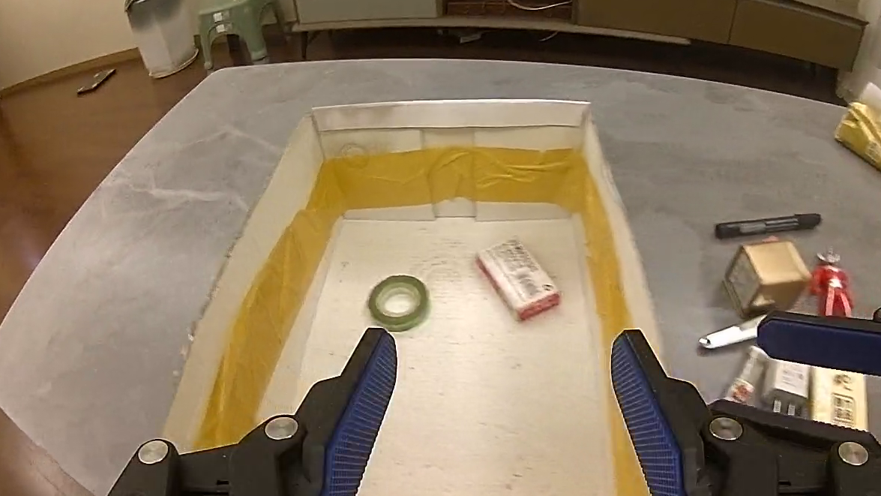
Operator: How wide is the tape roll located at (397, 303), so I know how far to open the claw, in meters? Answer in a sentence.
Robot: The estimated width of the tape roll located at (397, 303) is 0.047 m.
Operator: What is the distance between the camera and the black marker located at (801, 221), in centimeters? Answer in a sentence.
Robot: The black marker located at (801, 221) lies at roughly 40.0 cm from the camera.
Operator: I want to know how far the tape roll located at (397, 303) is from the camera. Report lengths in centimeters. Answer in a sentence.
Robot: The estimated depth of the tape roll located at (397, 303) from the camera is 34.8 cm.
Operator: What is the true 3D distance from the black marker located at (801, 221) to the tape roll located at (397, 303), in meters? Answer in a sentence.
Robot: Between the black marker located at (801, 221) and the tape roll located at (397, 303), the distance is 0.395 m.
